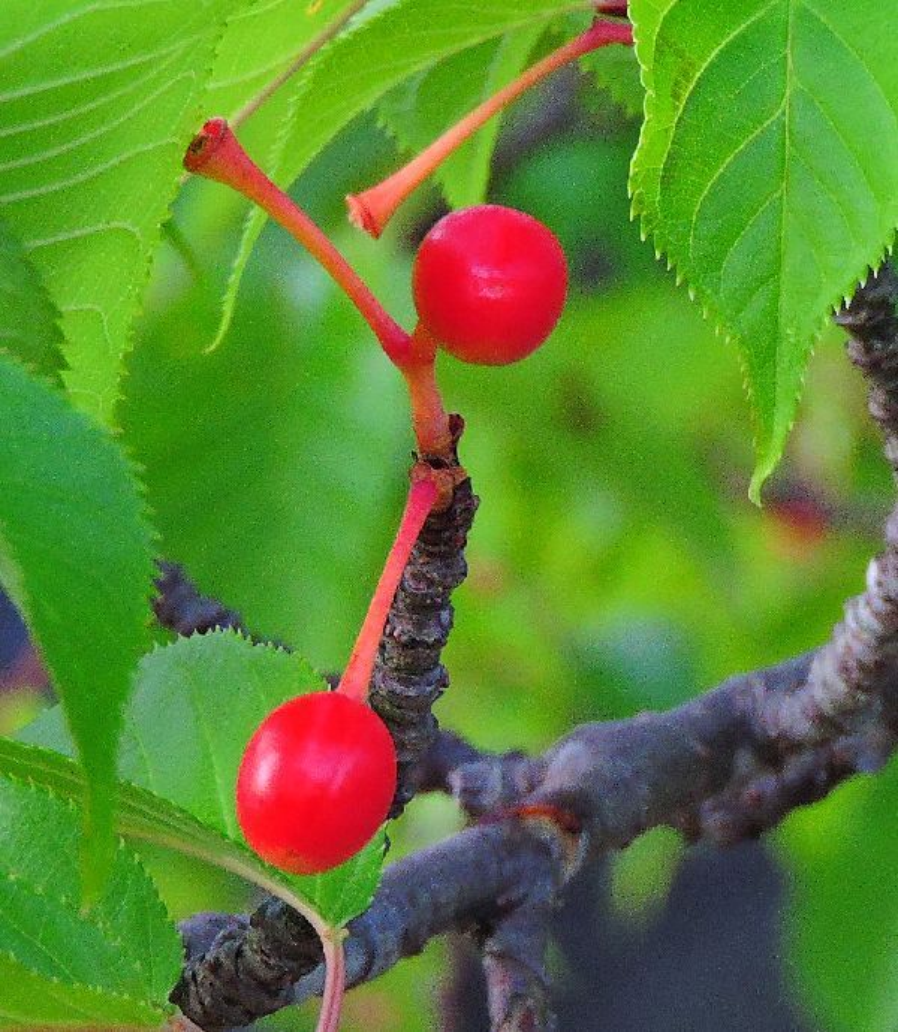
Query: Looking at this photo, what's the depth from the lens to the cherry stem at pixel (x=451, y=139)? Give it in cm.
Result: The picture puts the cherry stem at pixel (x=451, y=139) at a depth of 15.1 cm.
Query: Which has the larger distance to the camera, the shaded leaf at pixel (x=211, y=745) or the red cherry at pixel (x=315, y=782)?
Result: Seen from the camera, of the shaded leaf at pixel (x=211, y=745) and the red cherry at pixel (x=315, y=782) the further one is the shaded leaf.
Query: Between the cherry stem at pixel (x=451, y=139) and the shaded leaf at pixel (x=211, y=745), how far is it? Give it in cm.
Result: The estimated distance from the cherry stem at pixel (x=451, y=139) to the shaded leaf at pixel (x=211, y=745) is 6.0 cm.
